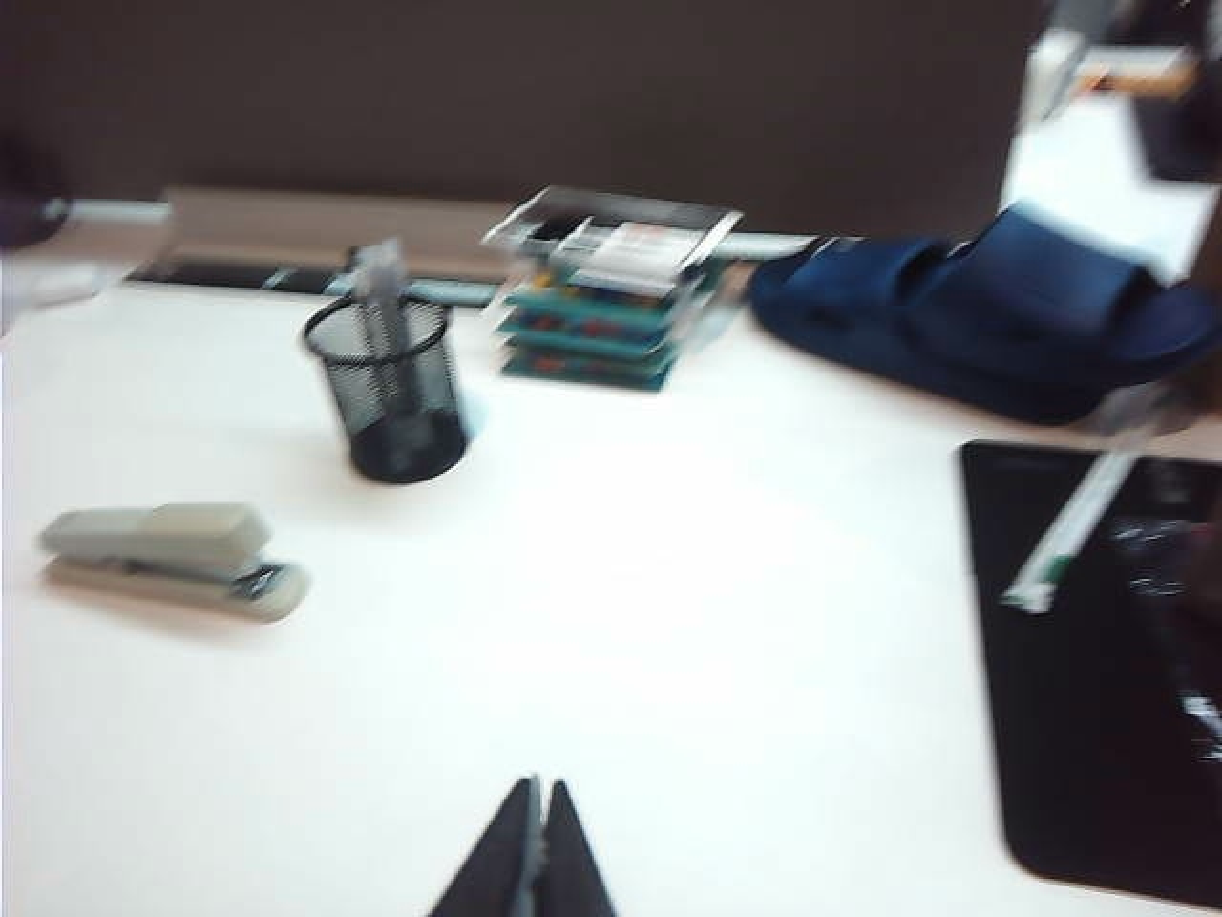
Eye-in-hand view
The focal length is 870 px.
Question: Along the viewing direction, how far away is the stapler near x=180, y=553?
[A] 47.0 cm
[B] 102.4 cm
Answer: A

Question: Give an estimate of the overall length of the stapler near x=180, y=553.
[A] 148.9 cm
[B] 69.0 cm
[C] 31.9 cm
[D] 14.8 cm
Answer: D

